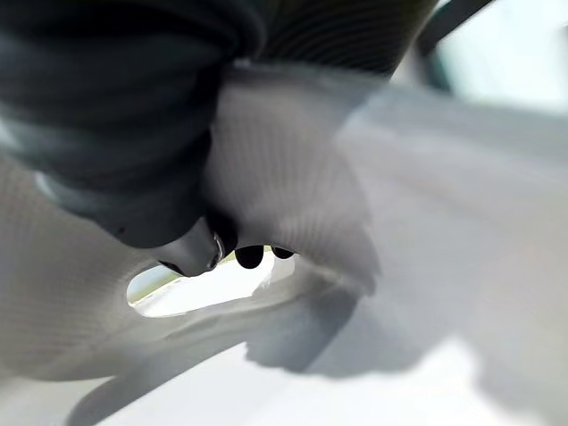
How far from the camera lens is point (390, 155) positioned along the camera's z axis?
62mm

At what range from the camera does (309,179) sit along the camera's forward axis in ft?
0.258

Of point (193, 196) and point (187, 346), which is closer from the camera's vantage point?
point (193, 196)

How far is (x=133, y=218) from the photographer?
65mm

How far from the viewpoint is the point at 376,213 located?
7.4cm

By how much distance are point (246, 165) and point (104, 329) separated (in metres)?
0.097

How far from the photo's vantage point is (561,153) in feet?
0.179

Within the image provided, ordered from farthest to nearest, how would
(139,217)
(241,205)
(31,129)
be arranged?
(241,205)
(139,217)
(31,129)

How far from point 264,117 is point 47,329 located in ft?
0.356

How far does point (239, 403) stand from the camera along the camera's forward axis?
0.264 feet

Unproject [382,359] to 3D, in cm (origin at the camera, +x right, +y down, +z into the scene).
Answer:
(2.8, 4.2, 8.1)

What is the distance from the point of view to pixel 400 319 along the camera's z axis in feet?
0.278

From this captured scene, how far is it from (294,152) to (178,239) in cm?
4.1

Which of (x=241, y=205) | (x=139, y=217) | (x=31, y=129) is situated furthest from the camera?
(x=241, y=205)

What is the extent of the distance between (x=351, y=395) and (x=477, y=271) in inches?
1.85

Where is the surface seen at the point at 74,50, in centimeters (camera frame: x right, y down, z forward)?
(-2.9, -2.3, 3.9)

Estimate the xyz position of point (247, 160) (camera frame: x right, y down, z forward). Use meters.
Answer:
(-0.010, -0.014, 0.076)

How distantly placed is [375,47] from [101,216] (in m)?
0.075

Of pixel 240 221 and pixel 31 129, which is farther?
pixel 240 221

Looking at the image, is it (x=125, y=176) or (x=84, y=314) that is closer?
(x=125, y=176)

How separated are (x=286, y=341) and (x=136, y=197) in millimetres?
69

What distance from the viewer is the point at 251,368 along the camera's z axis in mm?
91

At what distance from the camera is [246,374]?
0.089m
